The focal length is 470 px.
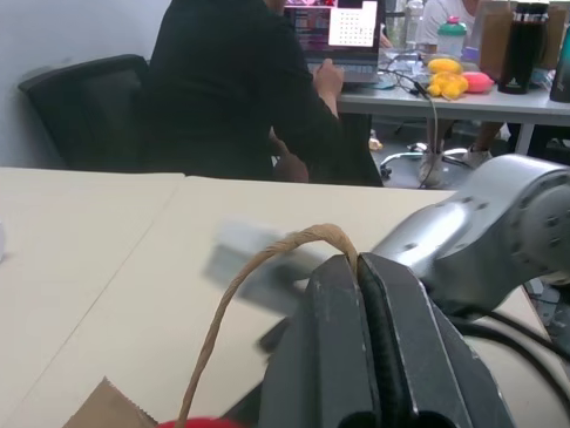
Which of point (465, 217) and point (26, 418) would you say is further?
point (26, 418)

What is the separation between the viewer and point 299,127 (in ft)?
3.065

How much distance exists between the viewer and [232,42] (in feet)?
2.913

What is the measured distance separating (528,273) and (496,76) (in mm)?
1094

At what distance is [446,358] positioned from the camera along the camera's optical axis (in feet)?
0.209

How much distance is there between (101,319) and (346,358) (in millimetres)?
412

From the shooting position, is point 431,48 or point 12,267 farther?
point 431,48

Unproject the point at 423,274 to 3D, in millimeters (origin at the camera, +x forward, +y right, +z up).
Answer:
(217, 66, -29)

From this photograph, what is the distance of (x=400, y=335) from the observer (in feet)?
0.216

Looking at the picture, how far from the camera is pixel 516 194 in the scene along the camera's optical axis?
0.713ft

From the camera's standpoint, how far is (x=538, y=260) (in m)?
0.226

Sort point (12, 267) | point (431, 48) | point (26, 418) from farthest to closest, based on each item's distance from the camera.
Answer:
1. point (431, 48)
2. point (12, 267)
3. point (26, 418)

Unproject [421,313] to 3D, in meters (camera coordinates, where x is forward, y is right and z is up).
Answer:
(0.071, 0.021, -0.016)

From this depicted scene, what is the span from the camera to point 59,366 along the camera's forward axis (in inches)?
14.76

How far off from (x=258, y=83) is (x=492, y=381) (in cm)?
89.8

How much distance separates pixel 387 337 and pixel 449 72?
1244 millimetres

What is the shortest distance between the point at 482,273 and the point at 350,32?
3.976ft

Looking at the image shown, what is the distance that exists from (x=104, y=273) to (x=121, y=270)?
0.055 feet

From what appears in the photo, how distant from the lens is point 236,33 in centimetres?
88.5

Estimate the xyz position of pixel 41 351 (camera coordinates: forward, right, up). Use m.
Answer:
(0.391, -0.205, -0.116)

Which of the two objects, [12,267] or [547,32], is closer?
[12,267]

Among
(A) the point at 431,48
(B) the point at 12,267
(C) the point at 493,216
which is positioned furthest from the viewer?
(A) the point at 431,48

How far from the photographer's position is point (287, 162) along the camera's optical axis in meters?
1.025
